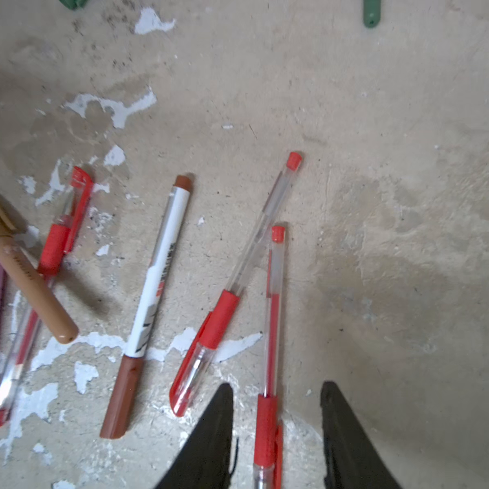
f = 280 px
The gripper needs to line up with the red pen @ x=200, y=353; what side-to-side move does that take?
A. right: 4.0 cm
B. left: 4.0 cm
B. left: 4.0 cm

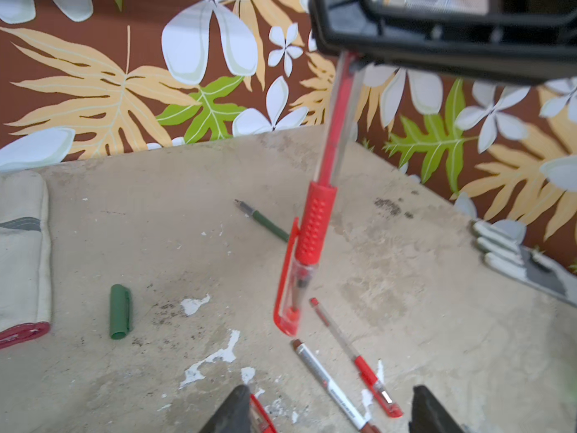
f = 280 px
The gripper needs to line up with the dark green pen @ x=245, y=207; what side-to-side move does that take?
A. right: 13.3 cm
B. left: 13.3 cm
B. left: 13.3 cm

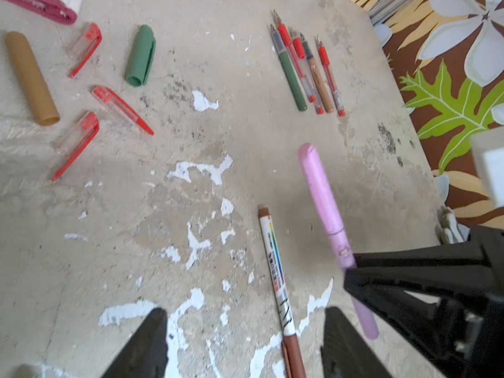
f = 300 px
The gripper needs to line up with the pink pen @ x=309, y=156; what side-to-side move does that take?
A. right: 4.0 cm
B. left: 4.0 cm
A. right: 4.0 cm

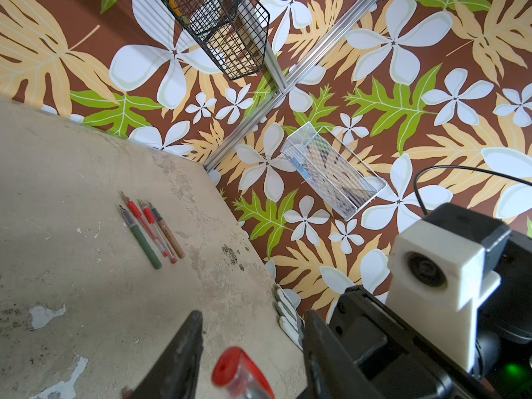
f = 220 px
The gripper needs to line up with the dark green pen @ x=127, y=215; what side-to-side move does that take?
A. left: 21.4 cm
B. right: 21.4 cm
A. left: 21.4 cm

